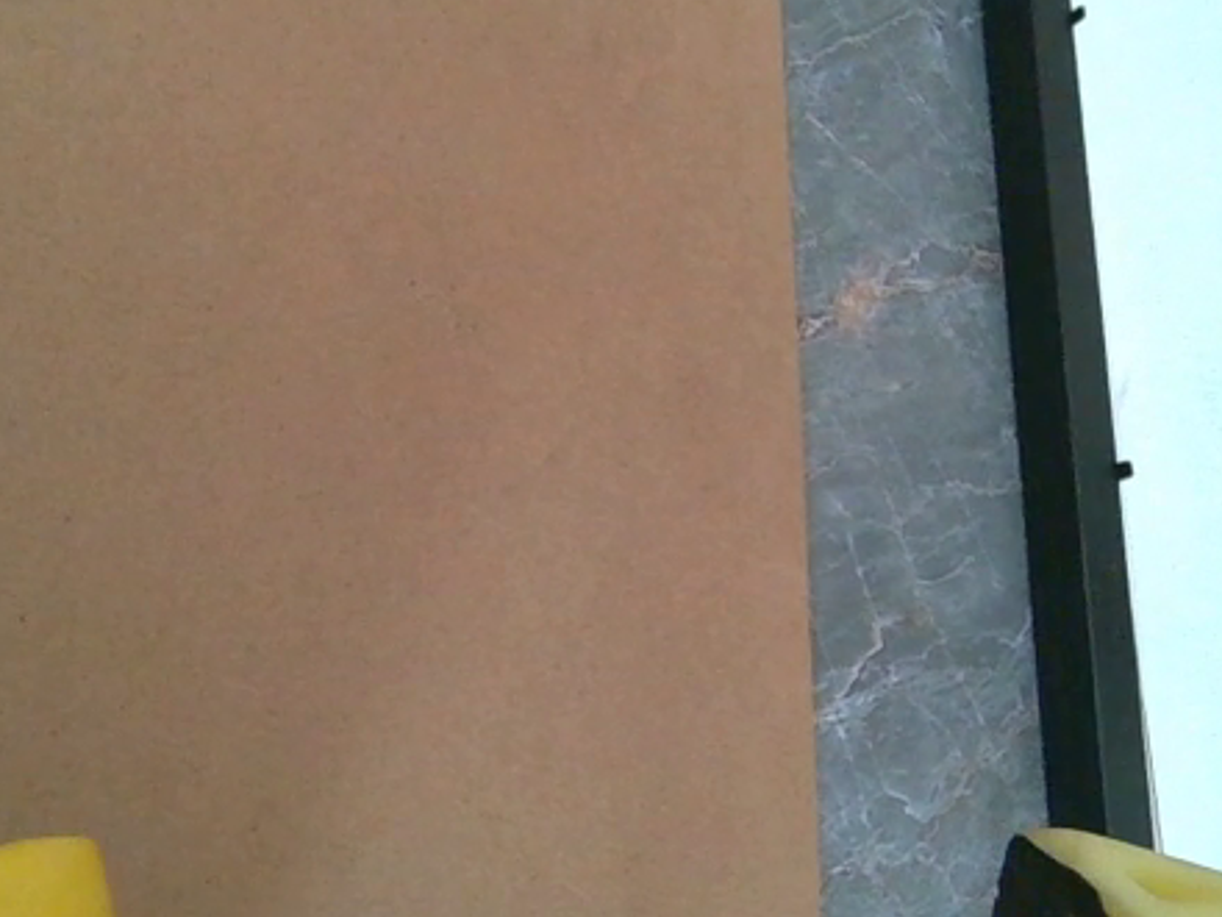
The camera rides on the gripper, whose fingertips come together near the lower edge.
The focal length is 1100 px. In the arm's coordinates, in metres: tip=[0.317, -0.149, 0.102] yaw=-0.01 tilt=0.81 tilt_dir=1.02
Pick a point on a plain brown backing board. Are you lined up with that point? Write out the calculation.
Plain brown backing board: at (231, 332)
Spot straight below the gripper: (287, 819)
Gap right in the picture ≈ -0.013 m
Gap up in the picture ≈ 0.078 m
Picture right, in the arm's axes = (cos(yaw), sin(yaw)) = (cos(-0.01), sin(-0.01)) = (1.000, -0.010)
Picture up, in the arm's axes = (-sin(yaw), cos(yaw)) = (0.010, 1.000)
Move = gap right * picture right + gap up * picture up = -0.013 * (1.000, -0.010) + 0.078 * (0.010, 1.000) = (-0.012, 0.078) m
Goal = tip + move = (0.317, -0.149) + (-0.012, 0.078) = (0.305, -0.071) m
Distance to move = sqrt((-0.012)^2 + 0.078^2) = 0.079 m
Lined up (within 0.02 m)? 0.079 >= 0.02, so no
